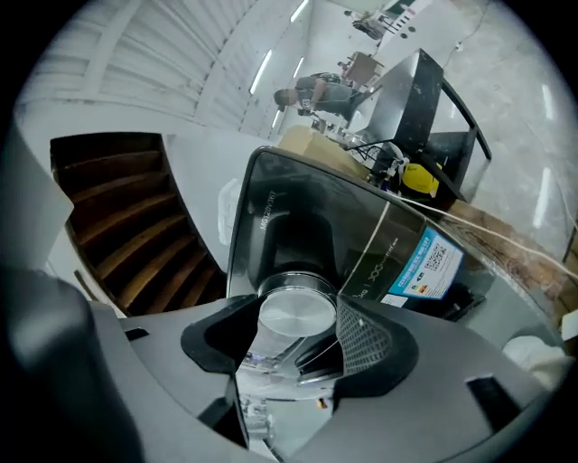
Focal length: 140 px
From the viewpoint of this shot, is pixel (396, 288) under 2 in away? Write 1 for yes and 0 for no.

0

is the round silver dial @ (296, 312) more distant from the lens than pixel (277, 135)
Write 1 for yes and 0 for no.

0

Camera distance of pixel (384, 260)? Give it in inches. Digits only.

3.7

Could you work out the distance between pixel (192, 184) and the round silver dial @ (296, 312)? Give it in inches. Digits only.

70.6

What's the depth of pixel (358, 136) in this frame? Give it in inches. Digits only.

24.2

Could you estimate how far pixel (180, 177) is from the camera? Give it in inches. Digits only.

49.3

